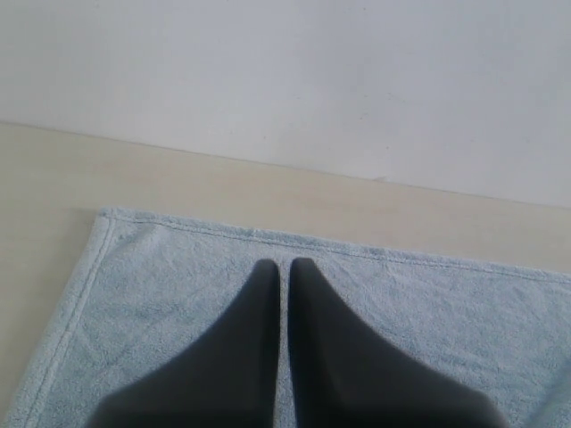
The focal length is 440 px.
**Tell me the distance between the surface at 401,411 and the towel at pixel 179,304. (in meters) Roughly is fine.**
0.40 m

**Quick one: depth of the towel at pixel 179,304 (meters)? Roughly is fine.**
0.43 m

**Could you estimate how much farther the surface at 503,57 is from the camera than the surface at 142,340 (meters)? Roughly is fine.**
0.27 m

**Which is at a greater distance from the camera, the surface at 326,141 or the surface at 531,292?**
the surface at 326,141

